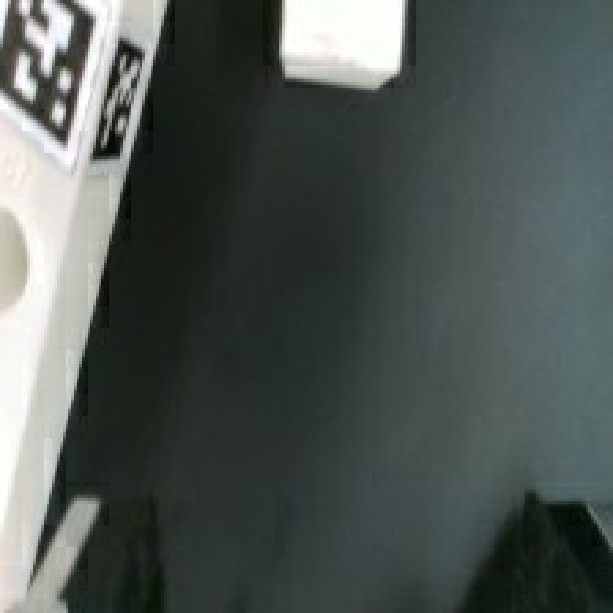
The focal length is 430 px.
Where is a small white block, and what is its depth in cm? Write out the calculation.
Location: (343, 36)
Opposite edges: (280, 45), (403, 45)
Size in pixels = 403 − 280 = 123 px
Real size ≈ 3.2 cm
Depth = focal length × real size / size in pixels = 430 × 3.2 / 123 = 11.2 cm
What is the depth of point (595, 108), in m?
0.145
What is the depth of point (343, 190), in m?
0.145
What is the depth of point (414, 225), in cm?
14.7
